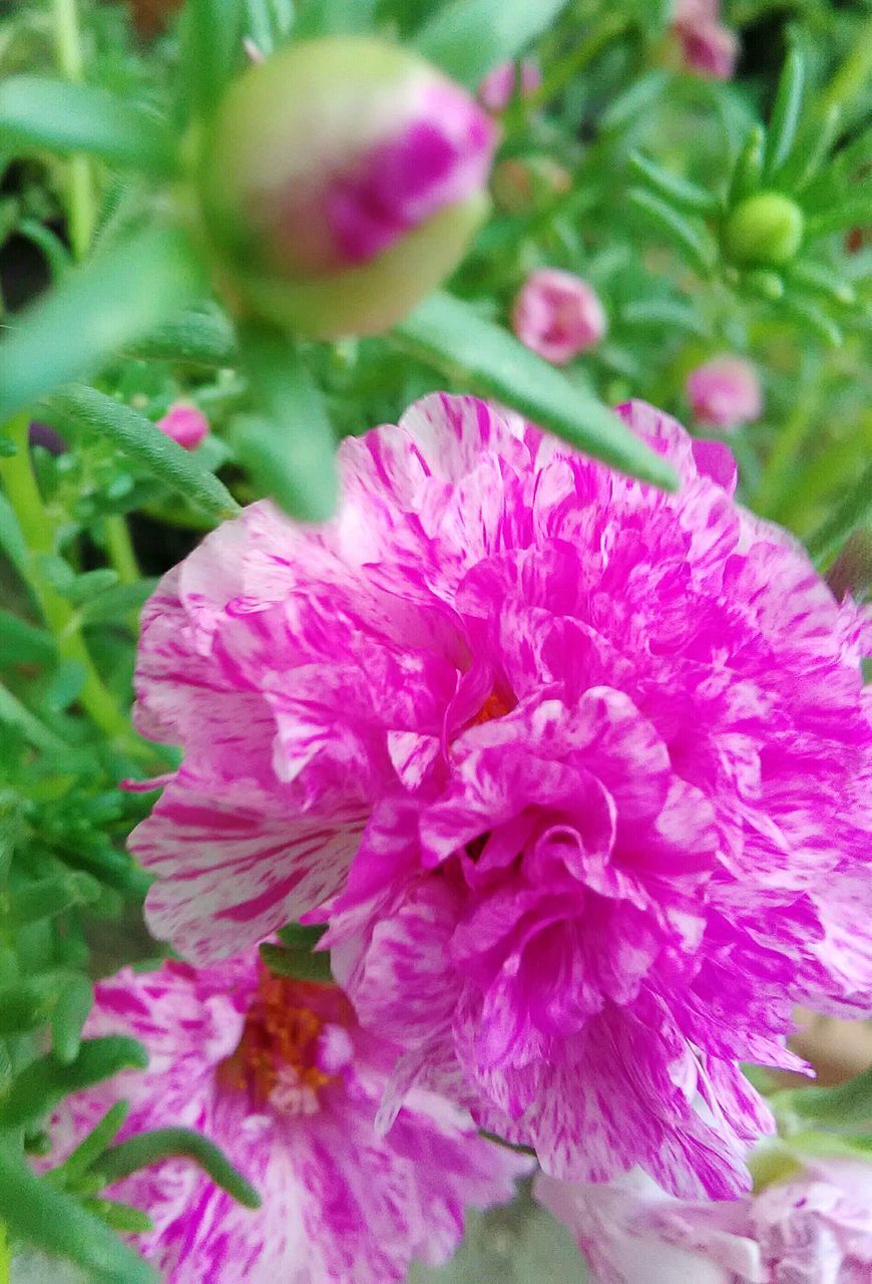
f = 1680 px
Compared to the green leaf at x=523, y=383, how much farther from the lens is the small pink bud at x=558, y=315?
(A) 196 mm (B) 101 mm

(B) 101 mm

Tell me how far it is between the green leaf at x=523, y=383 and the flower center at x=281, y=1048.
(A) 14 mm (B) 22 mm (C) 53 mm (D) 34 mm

(C) 53 mm

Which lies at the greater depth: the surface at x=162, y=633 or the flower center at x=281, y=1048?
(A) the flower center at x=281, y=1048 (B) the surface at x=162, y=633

(A) the flower center at x=281, y=1048

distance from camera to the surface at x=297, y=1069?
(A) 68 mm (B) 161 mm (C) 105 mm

(C) 105 mm

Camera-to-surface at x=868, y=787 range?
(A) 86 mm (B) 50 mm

(A) 86 mm

